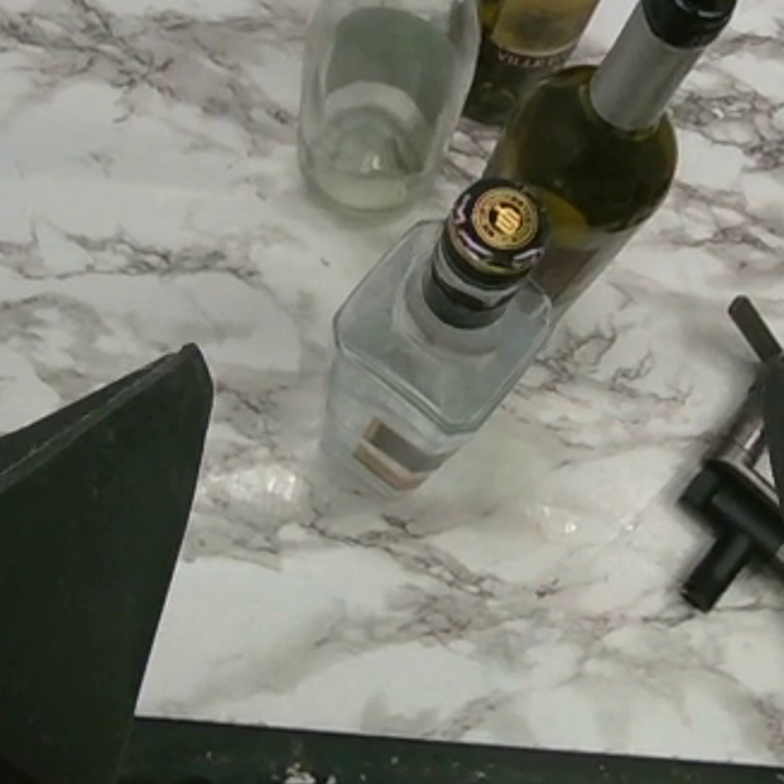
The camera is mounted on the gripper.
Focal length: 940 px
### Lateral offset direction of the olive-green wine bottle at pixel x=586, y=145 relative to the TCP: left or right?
right

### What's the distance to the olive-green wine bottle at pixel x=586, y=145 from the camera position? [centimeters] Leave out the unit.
36.0

